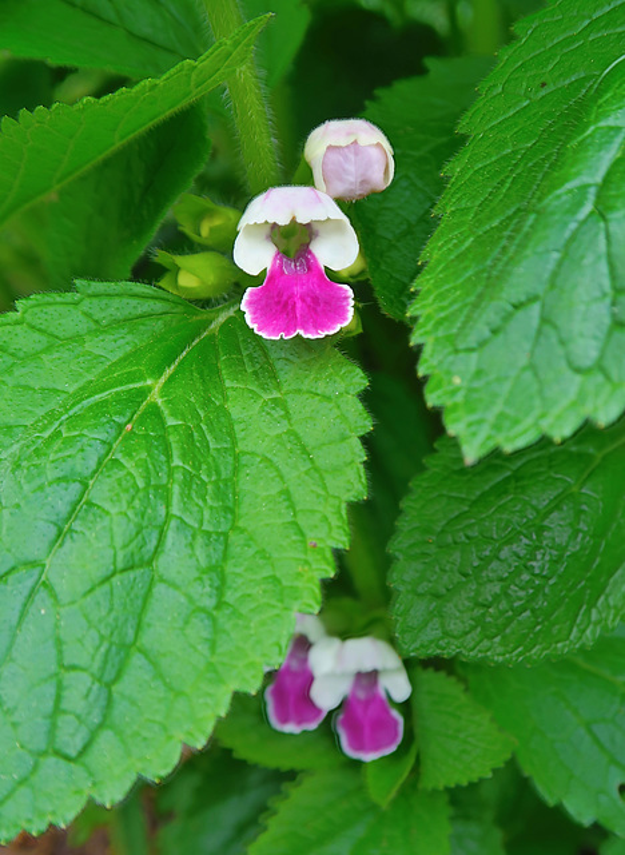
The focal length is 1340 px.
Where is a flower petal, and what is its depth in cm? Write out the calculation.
Pixel: (301, 211)
Edges: (238, 227), (353, 229)
Apparent size = sqrt((353 - 238)**2 + (229 - 227)**2) = 115 px
Physical size ~ 2.0 cm
Distance = focal length * physical size / apparent size = 1340 * 2.0 / 115 = 23.3 cm
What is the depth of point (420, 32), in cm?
35.1
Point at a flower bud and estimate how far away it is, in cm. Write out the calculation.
Pixel: (350, 158)
Edges: (306, 140), (391, 175)
Apparent size = sqrt((391 - 306)**2 + (175 - 140)**2) = 92 px
Physical size ~ 1.6 cm
Distance = focal length * physical size / apparent size = 1340 * 1.6 / 92 = 23.3 cm
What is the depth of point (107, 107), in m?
0.230
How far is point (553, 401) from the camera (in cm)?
19.0
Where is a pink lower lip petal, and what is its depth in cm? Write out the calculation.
Pixel: (298, 299)
Edges: (242, 301), (353, 299)
Apparent size = sqrt((353 - 242)**2 + (301 - 299)**2) = 111 px
Physical size ~ 1.9 cm
Distance = focal length * physical size / apparent size = 1340 * 1.9 / 111 = 22.9 cm
